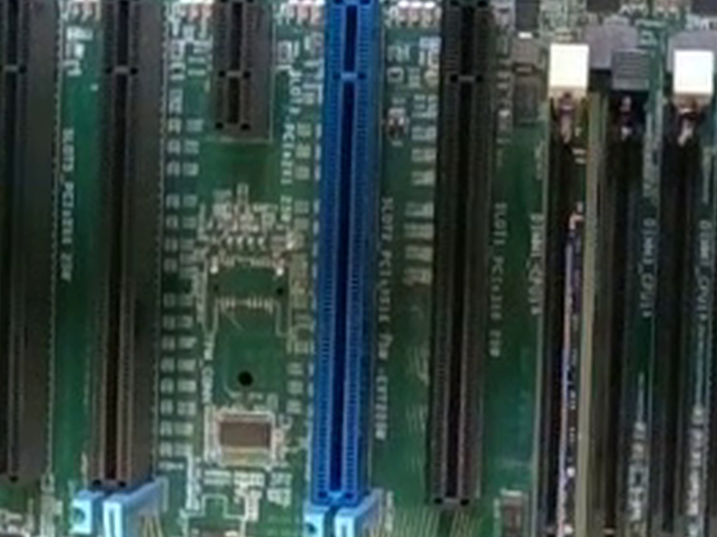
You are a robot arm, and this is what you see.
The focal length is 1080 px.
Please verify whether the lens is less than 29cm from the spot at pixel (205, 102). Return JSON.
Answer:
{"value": true}
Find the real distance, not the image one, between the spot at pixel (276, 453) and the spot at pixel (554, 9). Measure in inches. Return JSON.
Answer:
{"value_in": 3.8}
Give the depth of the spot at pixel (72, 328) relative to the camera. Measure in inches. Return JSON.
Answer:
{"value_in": 8.2}
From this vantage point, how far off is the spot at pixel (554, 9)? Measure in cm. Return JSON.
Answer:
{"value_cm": 19.2}
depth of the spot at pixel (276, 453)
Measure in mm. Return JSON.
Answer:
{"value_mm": 205}
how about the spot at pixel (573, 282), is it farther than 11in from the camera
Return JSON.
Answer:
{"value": false}
